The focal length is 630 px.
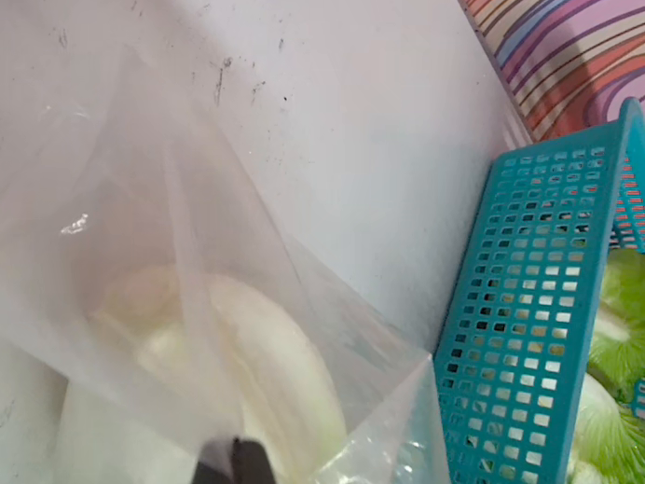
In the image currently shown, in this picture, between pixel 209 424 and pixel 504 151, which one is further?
pixel 504 151

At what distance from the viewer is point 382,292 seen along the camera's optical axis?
432mm

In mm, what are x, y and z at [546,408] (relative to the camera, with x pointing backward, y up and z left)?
(-418, -87, -128)

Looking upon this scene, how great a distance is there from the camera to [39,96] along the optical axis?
219 mm

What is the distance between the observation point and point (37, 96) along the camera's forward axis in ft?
0.716

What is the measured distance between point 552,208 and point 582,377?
0.129m

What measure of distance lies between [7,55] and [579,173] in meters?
0.414

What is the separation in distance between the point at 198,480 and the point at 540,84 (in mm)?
602

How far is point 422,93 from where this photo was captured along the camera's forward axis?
1.504ft

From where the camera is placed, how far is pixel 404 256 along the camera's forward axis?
1.484 ft

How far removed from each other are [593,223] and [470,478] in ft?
0.577

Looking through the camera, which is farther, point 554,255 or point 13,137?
point 554,255

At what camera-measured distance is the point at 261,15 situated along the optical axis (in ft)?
1.031

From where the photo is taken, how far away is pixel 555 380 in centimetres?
42.2

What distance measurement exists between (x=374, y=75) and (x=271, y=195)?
0.400 ft

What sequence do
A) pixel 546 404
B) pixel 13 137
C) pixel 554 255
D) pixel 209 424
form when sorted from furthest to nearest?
pixel 554 255
pixel 546 404
pixel 13 137
pixel 209 424

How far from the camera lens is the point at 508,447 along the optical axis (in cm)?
42.7

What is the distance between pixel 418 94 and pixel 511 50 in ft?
0.601

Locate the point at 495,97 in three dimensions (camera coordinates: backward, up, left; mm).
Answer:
(-560, 121, -146)

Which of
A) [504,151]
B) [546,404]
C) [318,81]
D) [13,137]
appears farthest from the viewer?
[504,151]

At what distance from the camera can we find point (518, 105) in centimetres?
65.3

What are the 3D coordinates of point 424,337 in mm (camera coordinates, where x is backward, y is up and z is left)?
(-480, -59, -68)

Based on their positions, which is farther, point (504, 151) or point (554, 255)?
point (504, 151)
